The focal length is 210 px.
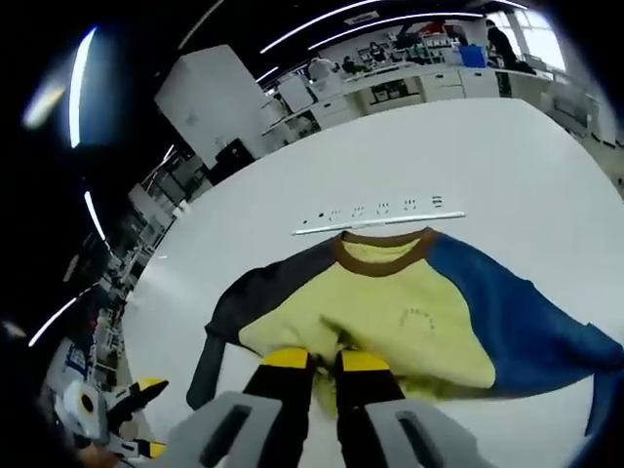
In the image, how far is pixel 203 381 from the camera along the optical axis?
25.1cm

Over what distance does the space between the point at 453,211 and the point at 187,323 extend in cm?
56.6

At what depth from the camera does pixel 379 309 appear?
0.203 m

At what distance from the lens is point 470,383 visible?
0.353 feet

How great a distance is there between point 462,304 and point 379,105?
424.5 centimetres

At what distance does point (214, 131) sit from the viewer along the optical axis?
2121mm

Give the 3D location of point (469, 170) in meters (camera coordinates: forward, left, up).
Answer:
(0.264, -0.254, 0.139)

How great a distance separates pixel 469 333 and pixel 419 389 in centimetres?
6.7

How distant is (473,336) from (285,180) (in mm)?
583

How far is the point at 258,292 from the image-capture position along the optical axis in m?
0.308

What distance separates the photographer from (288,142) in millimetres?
2581

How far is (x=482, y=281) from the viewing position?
6.48 inches

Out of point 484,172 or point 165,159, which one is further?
point 165,159

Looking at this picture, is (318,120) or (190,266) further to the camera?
(318,120)

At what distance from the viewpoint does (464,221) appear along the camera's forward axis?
0.220m

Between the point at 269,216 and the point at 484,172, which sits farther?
the point at 269,216

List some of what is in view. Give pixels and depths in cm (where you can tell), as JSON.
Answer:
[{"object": "thin white strip", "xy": [382, 223], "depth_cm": 29.0}, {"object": "white table", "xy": [507, 156]}, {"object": "yellow shirt", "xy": [390, 307], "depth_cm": 19.9}]

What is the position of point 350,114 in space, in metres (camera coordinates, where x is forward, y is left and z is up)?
(1.714, -0.295, 1.375)
